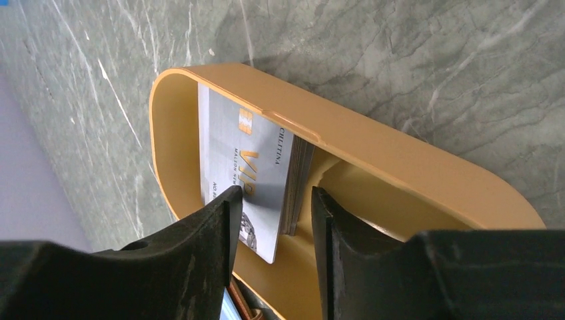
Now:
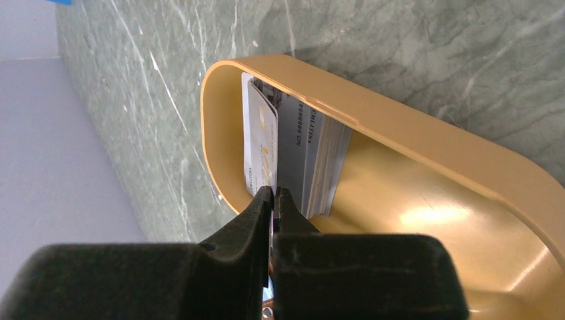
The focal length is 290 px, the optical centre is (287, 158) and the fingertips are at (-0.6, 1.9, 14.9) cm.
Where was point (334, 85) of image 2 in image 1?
[294, 97]
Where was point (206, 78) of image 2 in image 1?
[155, 87]
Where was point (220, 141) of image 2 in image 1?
[172, 157]
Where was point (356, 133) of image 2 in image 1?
[318, 148]
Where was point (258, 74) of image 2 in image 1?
[210, 84]
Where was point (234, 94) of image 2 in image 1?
[188, 105]
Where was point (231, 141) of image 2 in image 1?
[185, 157]
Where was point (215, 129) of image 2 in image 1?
[167, 143]
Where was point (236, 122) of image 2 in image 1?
[191, 136]
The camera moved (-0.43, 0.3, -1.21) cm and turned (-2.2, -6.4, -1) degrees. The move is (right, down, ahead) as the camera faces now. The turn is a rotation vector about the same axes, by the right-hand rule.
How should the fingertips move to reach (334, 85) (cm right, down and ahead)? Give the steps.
Same point in image 1: (294, 97)
Lens distortion: small
Corrected for the turn = (294, 97) rotated by (2.2, 6.4, 1) degrees = (328, 85)
Parallax in x = 328 − 334 = -6 px, too small to triangulate
Estimated depth ≈ 13.1 cm
Right of the camera = (x − centre x) × depth ÷ focal length = (334 − 287) × 13.1 ÷ 290 = 2.1 cm
Down from the camera = (y − centre y) × depth ÷ focal length = (85 − 158) × 13.1 ÷ 290 = -3.3 cm
Offset = (right, down, depth) − fingertips = (2.1, -3.3, 13.1) − (-0.6, 1.9, 14.9) = (2.7, -5.2, -1.8) cm
Would the fingertips close on that exact spot? no
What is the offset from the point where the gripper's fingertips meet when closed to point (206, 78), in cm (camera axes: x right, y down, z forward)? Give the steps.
Same point in image 1: (155, 87)
Lens distortion: small, but the parallax is too slight for a reliable depth
Estimated depth ≈ 16.4 cm
Right of the camera = (x − centre x) × depth ÷ focal length = (206 − 287) × 16.4 ÷ 290 = -4.6 cm
Down from the camera = (y − centre y) × depth ÷ focal length = (78 − 158) × 16.4 ÷ 290 = -4.5 cm
Offset = (right, down, depth) − fingertips = (-4.6, -4.5, 16.4) − (-0.6, 1.9, 14.9) = (-4.0, -6.4, 1.5) cm
Would the fingertips close on that exact spot? no
